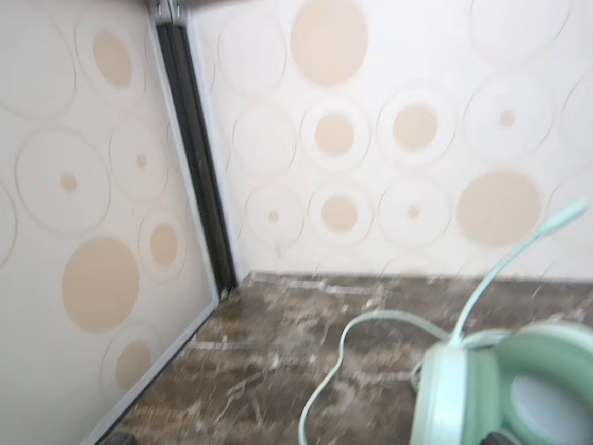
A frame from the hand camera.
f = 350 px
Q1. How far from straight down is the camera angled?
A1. 72 deg

